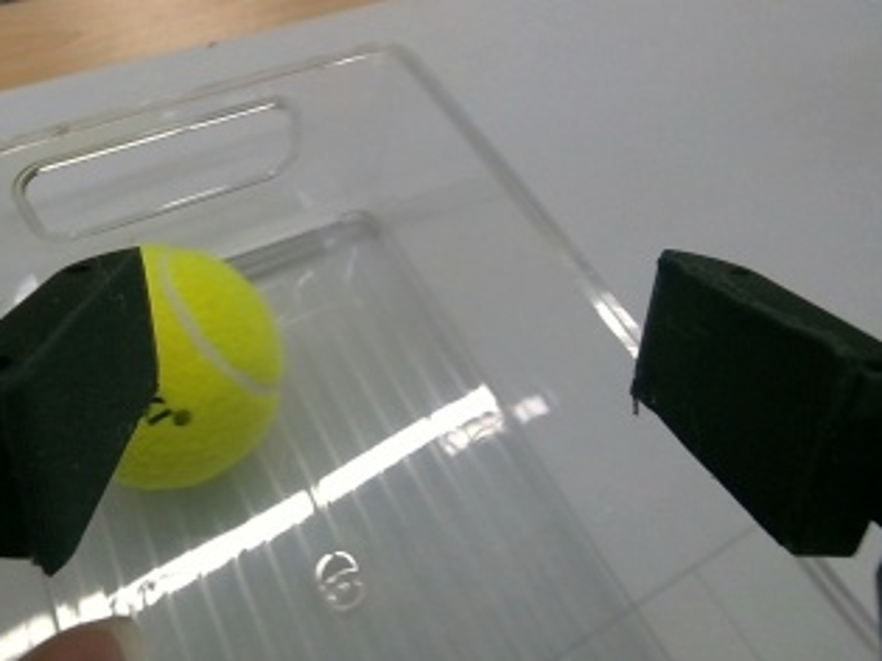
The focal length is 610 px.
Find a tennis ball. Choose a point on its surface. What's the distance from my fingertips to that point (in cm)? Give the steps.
Where the fingertips would meet: pixel (385, 310), depth ≈ 10.8 cm
Tennis ball: pixel (191, 368), depth ≈ 14.4 cm
Forward = object depth − fingertip depth = 14.4 − 10.8 = 3.6 cm
Right of the fingertips ≈ -4.4 cm
Down from the fingertips ≈ 1.2 cm
Total distance = √(forward² + right² + down²) = √(3.6² + (-4.4)² + 1.2²) = 5.8 cm
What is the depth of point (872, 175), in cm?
28.9
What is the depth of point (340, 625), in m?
0.17
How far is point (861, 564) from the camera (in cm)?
19.5
